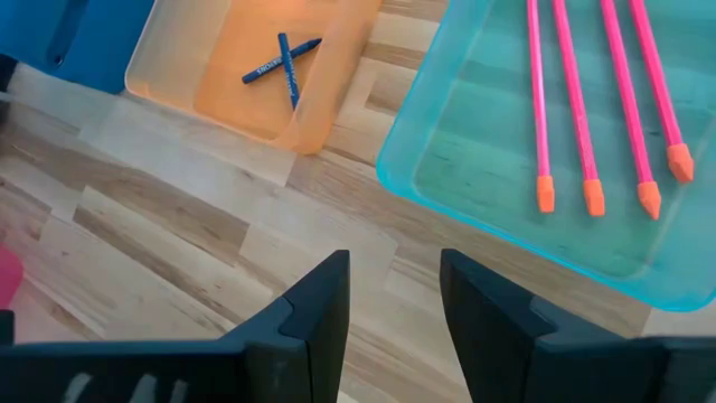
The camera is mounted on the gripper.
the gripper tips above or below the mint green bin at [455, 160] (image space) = Below.
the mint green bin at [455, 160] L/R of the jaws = Right.
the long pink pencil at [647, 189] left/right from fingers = Right: 18 centimetres.
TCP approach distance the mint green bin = 18 centimetres.
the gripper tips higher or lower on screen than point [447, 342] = Higher.
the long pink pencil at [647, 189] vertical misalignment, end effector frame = Down: 2 centimetres.
